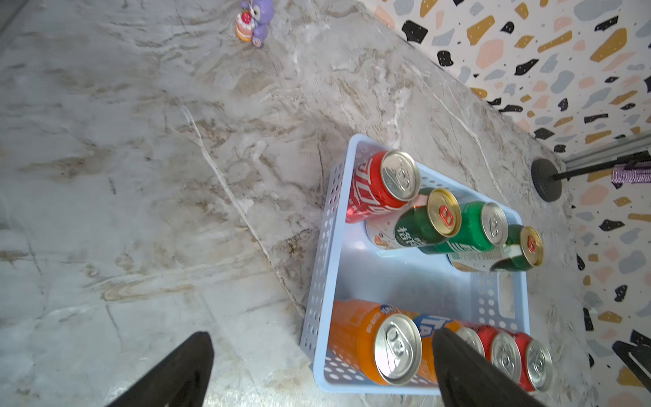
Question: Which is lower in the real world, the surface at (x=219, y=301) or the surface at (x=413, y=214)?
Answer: The one that's lower is the surface at (x=219, y=301).

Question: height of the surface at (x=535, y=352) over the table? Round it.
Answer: Relative to the table, the height of the surface at (x=535, y=352) is 5 inches.

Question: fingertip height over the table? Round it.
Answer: To bring its tips level with the table, the hand must descend 8 inches.

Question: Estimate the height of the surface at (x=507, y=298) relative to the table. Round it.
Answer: Measured up from the table, the surface at (x=507, y=298) is at 2 inches.

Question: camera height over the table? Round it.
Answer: The lens's height over the table is 11 inches.

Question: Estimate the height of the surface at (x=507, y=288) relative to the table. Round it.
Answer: Measured up from the table, the surface at (x=507, y=288) is at 2 inches.

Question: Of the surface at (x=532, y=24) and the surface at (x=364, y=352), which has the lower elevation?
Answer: The one that's lower is the surface at (x=364, y=352).

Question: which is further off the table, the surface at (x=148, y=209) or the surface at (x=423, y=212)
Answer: The one that's higher is the surface at (x=423, y=212).

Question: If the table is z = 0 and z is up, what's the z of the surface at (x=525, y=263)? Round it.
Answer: Measured up from the table, the surface at (x=525, y=263) is at 4 inches.

